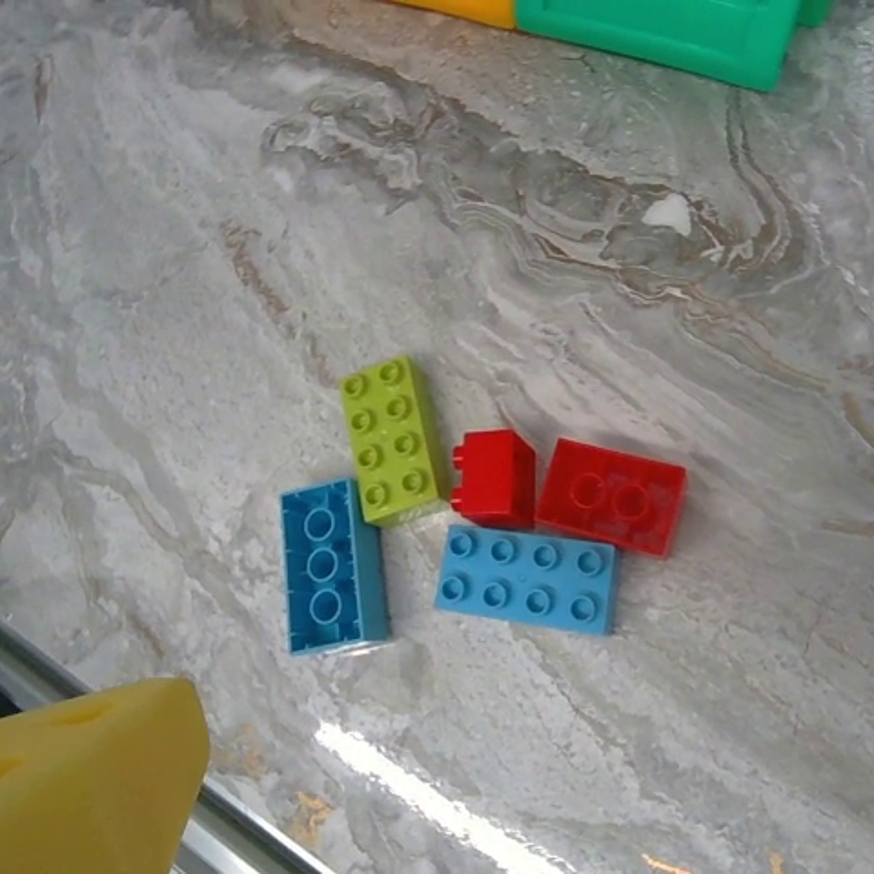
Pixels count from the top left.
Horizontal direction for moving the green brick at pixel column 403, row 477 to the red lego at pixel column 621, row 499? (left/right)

Right.

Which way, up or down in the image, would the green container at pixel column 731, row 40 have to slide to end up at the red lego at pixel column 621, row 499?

Down.

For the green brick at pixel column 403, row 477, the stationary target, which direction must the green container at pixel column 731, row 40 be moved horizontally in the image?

Left.

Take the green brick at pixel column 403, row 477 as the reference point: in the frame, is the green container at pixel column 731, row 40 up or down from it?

Up.

